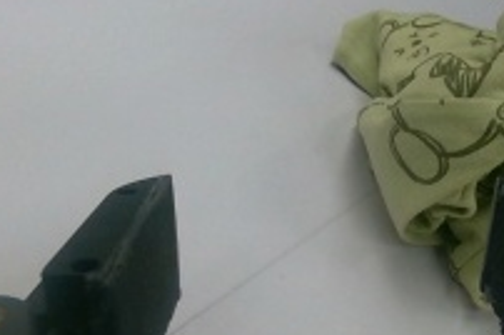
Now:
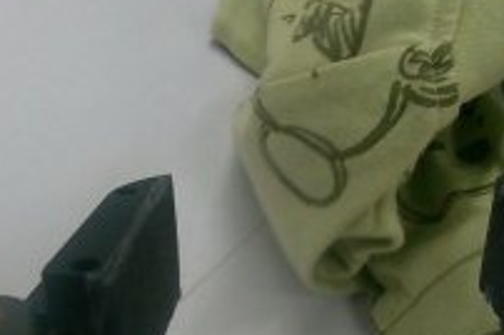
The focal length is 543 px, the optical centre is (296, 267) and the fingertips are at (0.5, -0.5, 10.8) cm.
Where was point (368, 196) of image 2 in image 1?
[458, 183]
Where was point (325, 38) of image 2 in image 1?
[454, 82]
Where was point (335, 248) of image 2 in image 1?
[424, 212]
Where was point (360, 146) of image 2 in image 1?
[461, 152]
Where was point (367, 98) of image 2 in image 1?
[473, 125]
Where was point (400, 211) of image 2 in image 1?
[477, 193]
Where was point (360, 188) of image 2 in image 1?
[454, 178]
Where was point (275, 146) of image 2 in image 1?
[401, 140]
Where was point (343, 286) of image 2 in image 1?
[426, 239]
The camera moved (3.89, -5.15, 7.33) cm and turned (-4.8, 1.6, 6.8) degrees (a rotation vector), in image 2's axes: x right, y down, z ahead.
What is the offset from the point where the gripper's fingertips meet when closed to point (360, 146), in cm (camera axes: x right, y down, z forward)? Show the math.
Same point in image 1: (461, 152)
Lens distortion: small
Corrected for the turn = (461, 152) rotated by (4.8, -1.6, -6.8) degrees = (431, 86)
Parallax in x = 431 - 360 = 71 px
Pixels from centre = 431 - 296 = 135 px
Depth = (focal length × move right - pixels from centre × move ahead) / parallax = (543 × 3.89 - 135 × 7.33) / 71 = (2112.27 - 989.55) / 71 = 1122.72 / 71 = 15.8 cm
Right of the camera = (x - centre x) × depth / focal length = (360 - 296) × 15.8 / 543 = 1.9 cm
Down from the camera = (y - centre y) × depth / focal length = (146 - 267) × 15.8 / 543 = -3.5 cm
Offset = (right, down, depth) - fingertips = (1.9, -3.5, 15.8) - (0.5, -0.5, 10.8) = (1.4, -3.0, 5.0) cm
Would the fingertips close on that exact spot? no
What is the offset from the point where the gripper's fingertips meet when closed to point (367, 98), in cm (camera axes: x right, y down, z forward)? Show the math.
Same point in image 1: (473, 125)
Lens distortion: small
Corrected for the turn = (473, 125) rotated by (4.8, -1.6, -6.8) degrees = (440, 57)
Parallax in x = 440 - 367 = 73 px
Pixels from centre = 440 - 296 = 144 px
Depth = (focal length × move right - pixels from centre × move ahead) / parallax = (543 × 3.89 - 144 × 7.33) / 73 = (2112.27 - 1055.52) / 73 = 1056.75 / 73 = 14.5 cm
Right of the camera = (x - centre x) × depth / focal length = (367 - 296) × 14.5 / 543 = 1.9 cm
Down from the camera = (y - centre y) × depth / focal length = (98 - 267) × 14.5 / 543 = -4.5 cm
Offset = (right, down, depth) - fingertips = (1.9, -4.5, 14.5) - (0.5, -0.5, 10.8) = (1.4, -4.0, 3.7) cm
Would the fingertips close on that exact spot? no
